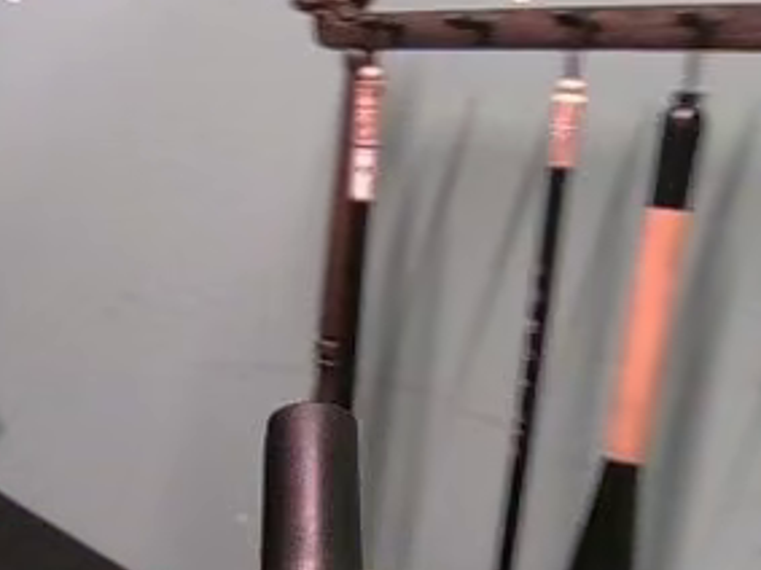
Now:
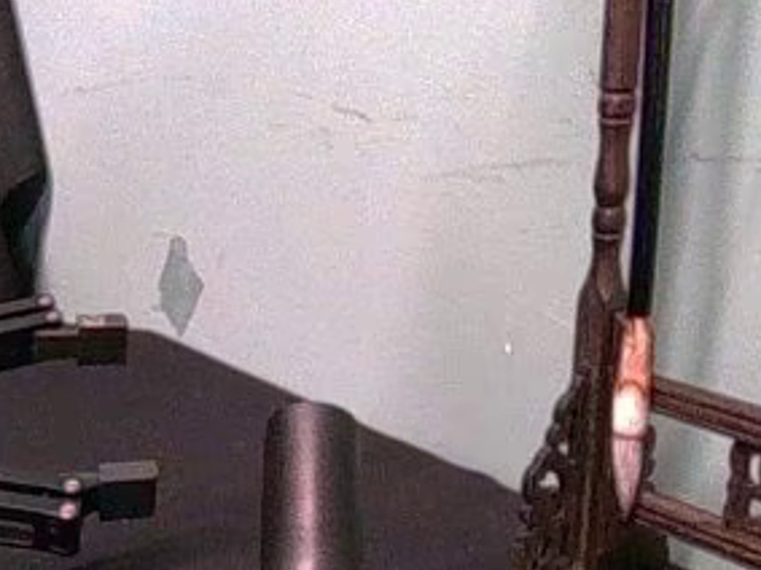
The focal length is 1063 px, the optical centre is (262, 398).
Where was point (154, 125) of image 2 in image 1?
out of view
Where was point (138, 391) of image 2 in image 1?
out of view
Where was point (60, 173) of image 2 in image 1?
out of view
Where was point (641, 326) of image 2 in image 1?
hidden
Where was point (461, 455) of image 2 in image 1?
out of view
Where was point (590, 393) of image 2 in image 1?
out of view
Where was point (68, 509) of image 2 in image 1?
out of view
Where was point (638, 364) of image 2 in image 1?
hidden
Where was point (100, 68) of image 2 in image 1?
out of view
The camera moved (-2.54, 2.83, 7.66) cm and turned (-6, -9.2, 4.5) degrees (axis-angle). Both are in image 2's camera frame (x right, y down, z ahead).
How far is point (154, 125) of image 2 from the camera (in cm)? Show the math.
Same point in image 1: out of view, so can't triangulate
Depth: about 78.0 cm
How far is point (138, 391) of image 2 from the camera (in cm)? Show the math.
Same point in image 1: out of view, so can't triangulate
Depth: about 72.3 cm
